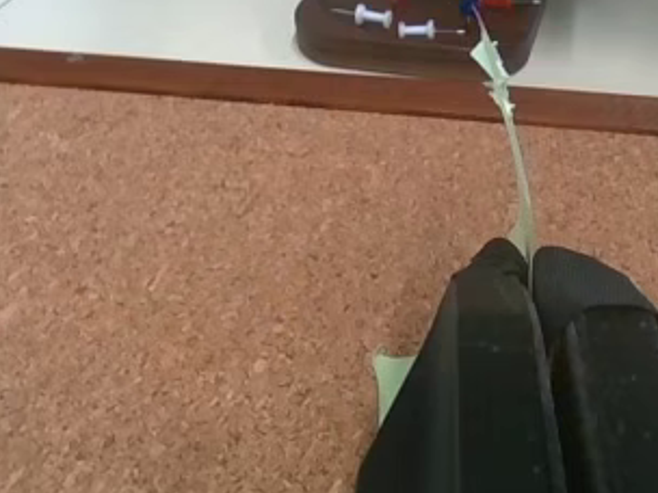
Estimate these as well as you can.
Estimate how far from the lens pixel (524, 405) is. Roughly is fine.
Estimated at 6 centimeters.
Of the two, pixel (321, 396) and pixel (581, 232), which one is farther back?
I'd go with pixel (581, 232).
Distance from pixel (321, 396) to pixel (390, 437)? Roughly is fine.
That's roughly 11 centimeters.
in the picture how much farther away pixel (306, 143) is than pixel (371, 336)
Roughly is fine.
It's 6 centimeters farther away.
